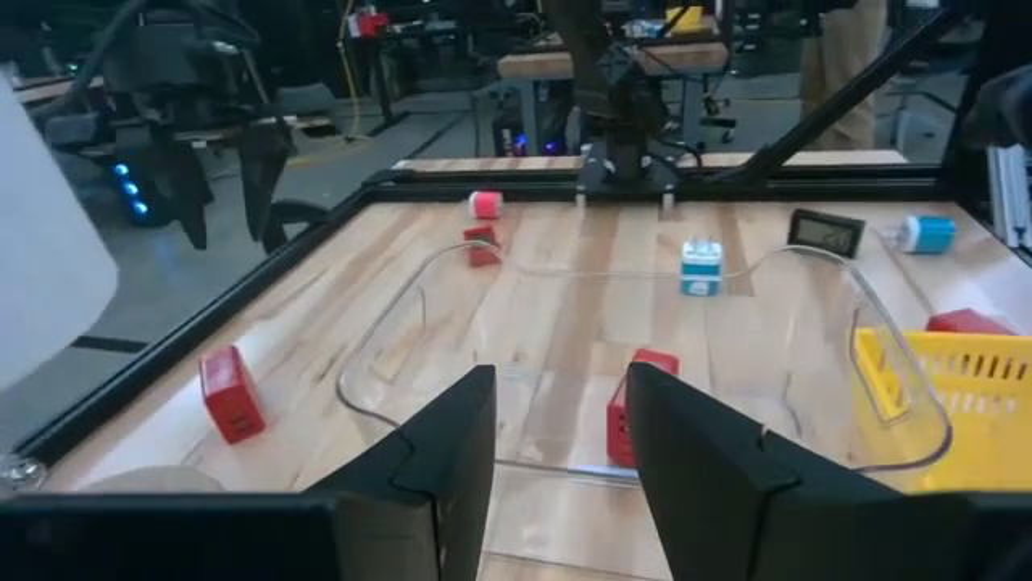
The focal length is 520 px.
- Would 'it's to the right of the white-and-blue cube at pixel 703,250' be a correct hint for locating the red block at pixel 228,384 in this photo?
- No.
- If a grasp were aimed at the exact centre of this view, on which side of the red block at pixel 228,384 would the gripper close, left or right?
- Right.
